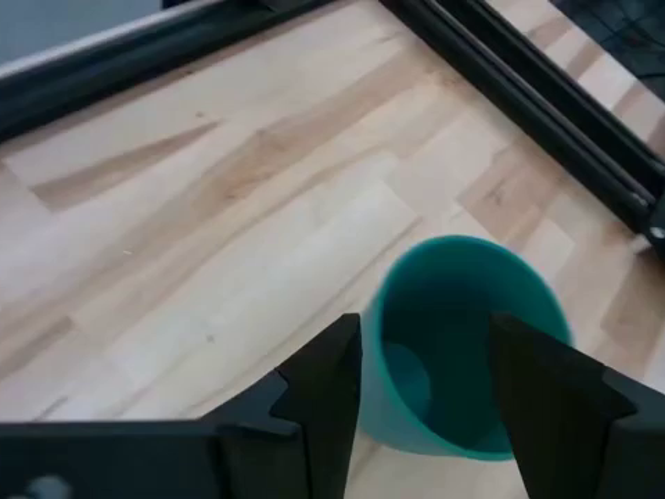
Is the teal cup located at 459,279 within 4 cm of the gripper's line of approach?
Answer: yep
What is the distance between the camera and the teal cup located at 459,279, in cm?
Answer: 19 cm
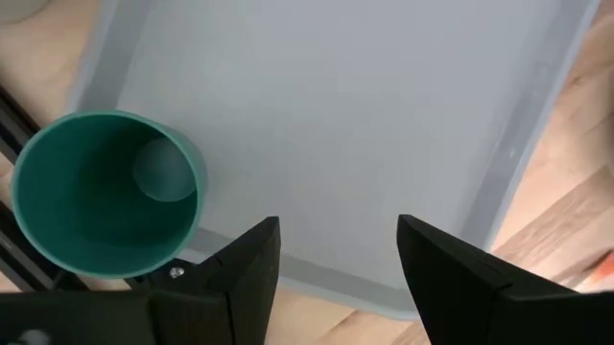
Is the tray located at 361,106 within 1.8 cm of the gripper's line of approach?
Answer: nope
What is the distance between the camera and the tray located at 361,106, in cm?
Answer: 26 cm
